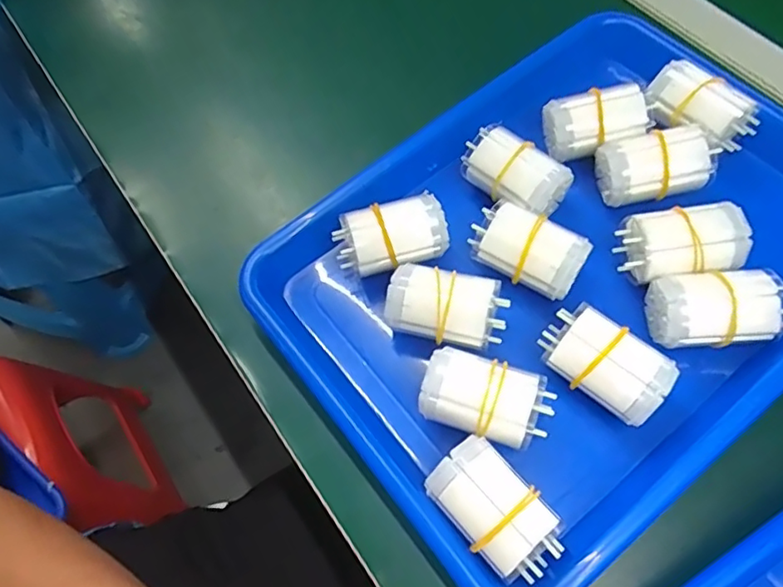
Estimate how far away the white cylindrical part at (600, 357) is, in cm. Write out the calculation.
Opposite edges: (548, 326), (665, 399)
Physical span ≈ 7.2 cm
Span in pixels = sqrt((665 - 548)^2 + (399 - 326)^2) = 138 px
Focal length ≈ 580 px
Distance from the camera = focal length * physical span / span in pixels = 580 * 7.2 / 138 = 30.3 cm
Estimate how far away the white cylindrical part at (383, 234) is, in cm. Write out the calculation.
Opposite edges: (333, 241), (444, 212)
Physical span ≈ 6.8 cm
Span in pixels = sqrt((444 - 333)^2 + (241 - 212)^2) = 115 px
Distance from the camera = focal length * physical span / span in pixels = 580 * 6.8 / 115 = 34.3 cm
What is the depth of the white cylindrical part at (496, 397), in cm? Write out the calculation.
Opposite edges: (425, 370), (554, 414)
Physical span ≈ 7.0 cm
Span in pixels = sqrt((554 - 425)^2 + (414 - 370)^2) = 136 px
Distance from the camera = focal length * physical span / span in pixels = 580 * 7.0 / 136 = 29.9 cm
